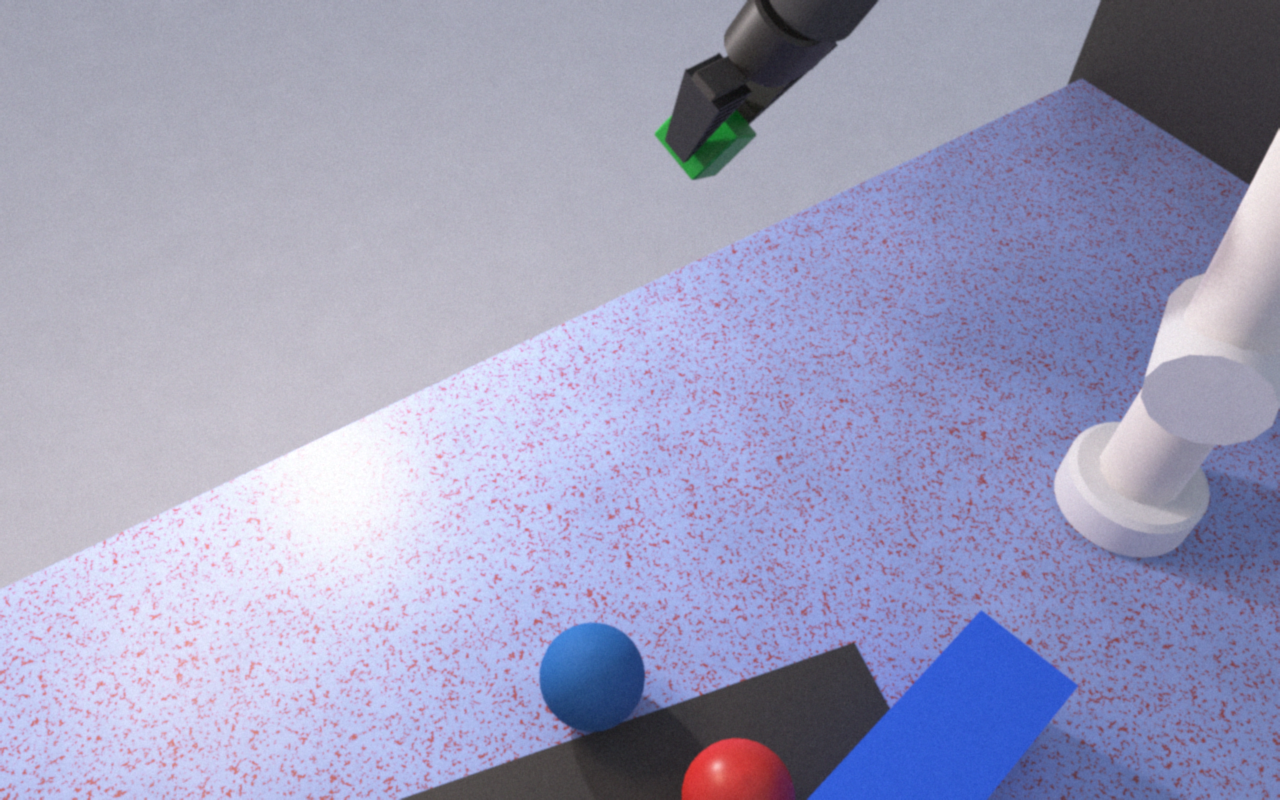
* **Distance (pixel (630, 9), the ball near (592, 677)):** 1.86 m
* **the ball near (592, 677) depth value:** 0.55 m
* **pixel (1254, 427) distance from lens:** 0.56 m
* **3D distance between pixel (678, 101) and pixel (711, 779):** 0.35 m
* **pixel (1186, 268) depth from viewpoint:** 0.83 m
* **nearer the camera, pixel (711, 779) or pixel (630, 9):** Pixel (711, 779)
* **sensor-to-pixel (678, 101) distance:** 0.58 m
